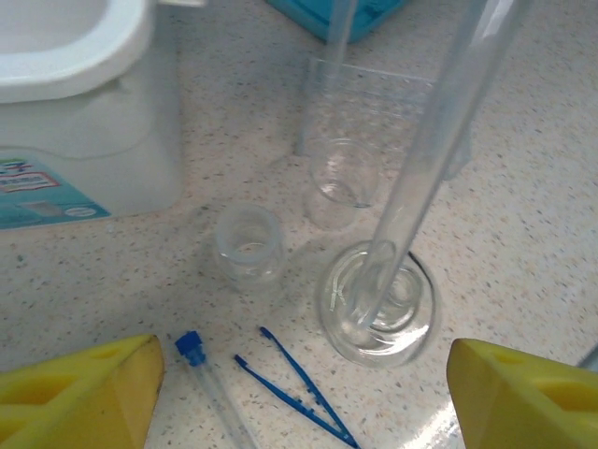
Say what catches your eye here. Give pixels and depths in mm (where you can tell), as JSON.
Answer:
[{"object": "round glass dish", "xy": [411, 323]}, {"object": "dark blue tweezers", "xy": [346, 437]}, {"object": "worktop", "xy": [533, 215], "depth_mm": 297}, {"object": "clear rack", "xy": [392, 98]}]

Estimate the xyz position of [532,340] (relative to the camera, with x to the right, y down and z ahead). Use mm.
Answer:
(169, 85, 261)

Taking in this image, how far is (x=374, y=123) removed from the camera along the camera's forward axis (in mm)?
320

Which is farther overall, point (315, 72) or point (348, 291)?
point (315, 72)

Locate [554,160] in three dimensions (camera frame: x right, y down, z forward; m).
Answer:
(0.226, -0.056, 0.318)

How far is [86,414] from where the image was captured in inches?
2.47

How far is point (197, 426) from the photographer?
0.231 m

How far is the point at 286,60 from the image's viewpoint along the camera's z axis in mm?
340

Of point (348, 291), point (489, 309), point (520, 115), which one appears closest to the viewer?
point (348, 291)

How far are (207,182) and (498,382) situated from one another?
255 mm

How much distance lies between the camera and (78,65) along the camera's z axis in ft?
0.376

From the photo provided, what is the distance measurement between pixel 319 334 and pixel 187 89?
23.6cm

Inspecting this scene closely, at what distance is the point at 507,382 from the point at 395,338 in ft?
0.471

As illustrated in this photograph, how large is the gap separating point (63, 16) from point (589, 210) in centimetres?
47.7

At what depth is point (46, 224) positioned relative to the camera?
271 millimetres

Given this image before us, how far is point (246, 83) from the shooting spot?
0.327m

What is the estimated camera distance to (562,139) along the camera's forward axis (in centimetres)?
32.6

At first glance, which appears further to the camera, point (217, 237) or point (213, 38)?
point (213, 38)
